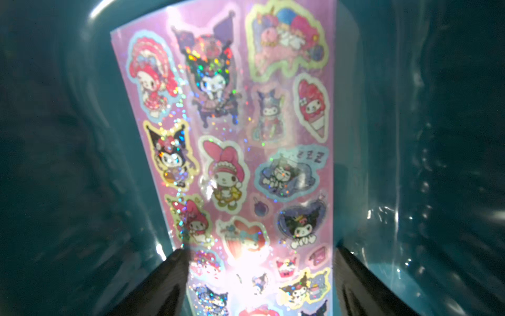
left/right + up/down from the tool axis to the sticker sheet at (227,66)
Round it. Depth aside, aligning with the sticker sheet needs a move of 0.01 metres left and 0.09 metres up.
The sticker sheet: how far in front of the fingers, along the direction the hand points? Round it. The fingertips would come level with the sticker sheet after a forward move of 0.01 metres.
